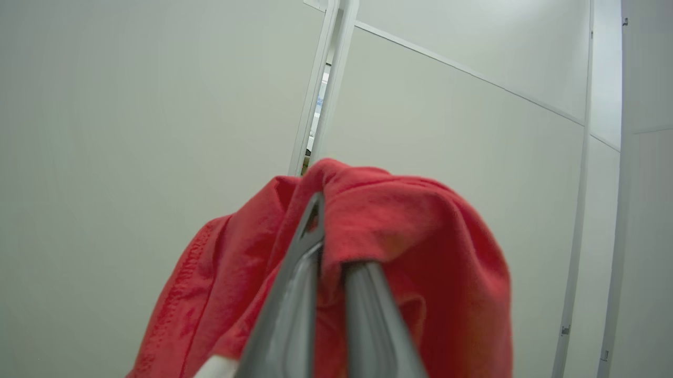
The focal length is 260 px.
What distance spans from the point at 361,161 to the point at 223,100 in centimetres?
35.8

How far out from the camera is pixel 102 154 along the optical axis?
0.503 meters

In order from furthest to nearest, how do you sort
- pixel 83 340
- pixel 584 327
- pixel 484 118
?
pixel 584 327, pixel 484 118, pixel 83 340

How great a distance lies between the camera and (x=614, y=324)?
0.849 m

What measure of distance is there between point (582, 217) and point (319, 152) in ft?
3.308

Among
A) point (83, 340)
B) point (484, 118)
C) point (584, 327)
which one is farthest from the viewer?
point (584, 327)

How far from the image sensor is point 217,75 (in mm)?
576

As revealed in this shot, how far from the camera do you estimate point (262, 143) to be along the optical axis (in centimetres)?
60.7

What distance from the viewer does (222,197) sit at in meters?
0.578

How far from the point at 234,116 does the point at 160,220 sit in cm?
27.4

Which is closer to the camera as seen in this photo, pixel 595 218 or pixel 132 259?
pixel 132 259

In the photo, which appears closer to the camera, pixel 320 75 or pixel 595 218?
pixel 320 75

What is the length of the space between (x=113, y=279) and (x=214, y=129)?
1.210ft

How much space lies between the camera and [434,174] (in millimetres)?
735

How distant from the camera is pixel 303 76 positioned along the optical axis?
63.9cm

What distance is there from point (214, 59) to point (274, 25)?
0.168m

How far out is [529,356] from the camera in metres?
0.875

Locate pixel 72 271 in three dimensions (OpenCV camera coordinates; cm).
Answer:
(-51.2, 16.3, 48.3)

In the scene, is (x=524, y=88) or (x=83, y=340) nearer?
(x=83, y=340)

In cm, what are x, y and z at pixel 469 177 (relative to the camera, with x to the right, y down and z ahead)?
(41.4, -3.2, 77.9)

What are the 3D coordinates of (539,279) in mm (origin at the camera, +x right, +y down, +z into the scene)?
(726, 322, 880)

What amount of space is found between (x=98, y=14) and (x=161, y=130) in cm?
26.6

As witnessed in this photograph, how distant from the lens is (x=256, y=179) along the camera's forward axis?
1.976 feet
